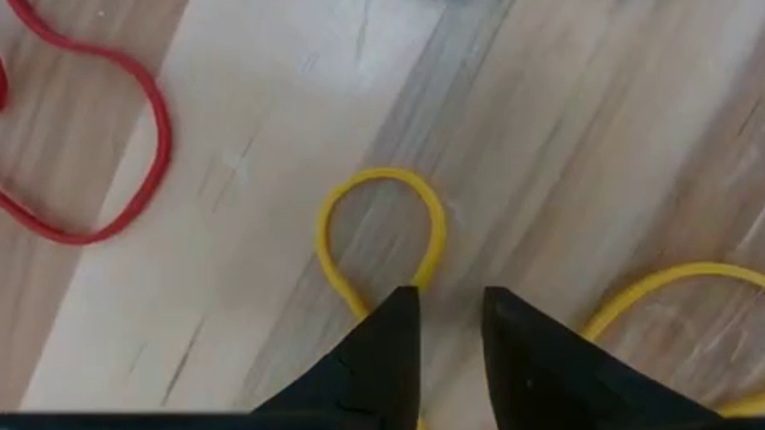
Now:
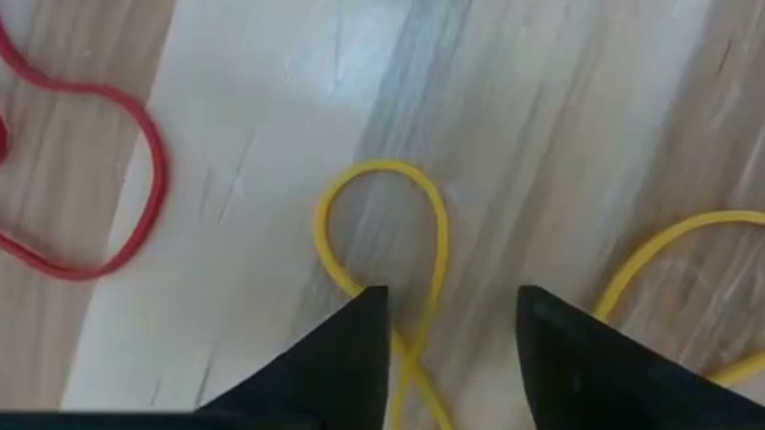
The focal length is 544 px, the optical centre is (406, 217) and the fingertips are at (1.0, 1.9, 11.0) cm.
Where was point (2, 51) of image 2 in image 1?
[12, 0]
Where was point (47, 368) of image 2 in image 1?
[25, 327]
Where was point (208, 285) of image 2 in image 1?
[198, 267]
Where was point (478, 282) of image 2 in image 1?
[468, 300]
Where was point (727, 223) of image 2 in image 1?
[722, 277]
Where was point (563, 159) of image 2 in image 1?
[573, 191]
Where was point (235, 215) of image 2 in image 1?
[235, 199]
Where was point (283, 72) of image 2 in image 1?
[301, 65]
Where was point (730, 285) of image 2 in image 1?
[715, 337]
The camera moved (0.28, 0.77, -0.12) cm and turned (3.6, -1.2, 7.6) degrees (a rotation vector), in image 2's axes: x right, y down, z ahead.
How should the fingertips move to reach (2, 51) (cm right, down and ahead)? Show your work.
In image 1: (12, 0)
Lens distortion: small
With the camera's turn undone = (12, 0) rotated by (-3.6, 1.2, -7.6) degrees = (14, 92)
Shift in y = 92 − 51 = 41 px
Pixels from centre = 92 − 217 = -125 px
Depth = (focal length × move down − pixels from centre × move ahead) ÷ shift = (544 × 0.77 − (-125) × (-0.12)) ÷ 41 = (418.88 − 15) ÷ 41 = 403.88 ÷ 41 = 9.9 cm
Right of the camera = (x − centre x) × depth ÷ focal length = (2 − 406) × 9.9 ÷ 544 = -7.4 cm
Down from the camera = (y − centre y) × depth ÷ focal length = (51 − 217) × 9.9 ÷ 544 = -3.0 cm
Offset = (right, down, depth) − fingertips = (-7.4, -3.0, 9.9) − (1.0, 1.9, 11.0) = (-8.4, -4.9, -1.1) cm
Is that point where the fingertips would close? no
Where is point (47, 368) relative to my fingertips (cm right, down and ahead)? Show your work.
In image 1: (25, 327)
Lens distortion: small
With the camera's turn undone = (25, 327) rotated by (-3.6, 1.2, -7.6) degrees = (55, 410)
Shift in y = 410 − 368 = 42 px
Pixels from centre = 410 − 217 = 193 px
Depth = (focal length × move down − pixels from centre × move ahead) ÷ shift = (544 × 0.77 − 193 × (-0.12)) ÷ 42 = (418.88 − (-23.16)) ÷ 42 = 442.04 ÷ 42 = 10.5 cm
Right of the camera = (x − centre x) × depth ÷ focal length = (47 − 406) × 10.5 ÷ 544 = -6.9 cm
Down from the camera = (y − centre y) × depth ÷ focal length = (368 − 217) × 10.5 ÷ 544 = 2.9 cm
Offset = (right, down, depth) − fingertips = (-6.9, 2.9, 10.5) − (1.0, 1.9, 11.0) = (-7.9, 1.0, -0.5) cm
Is that point where the fingertips would close? no
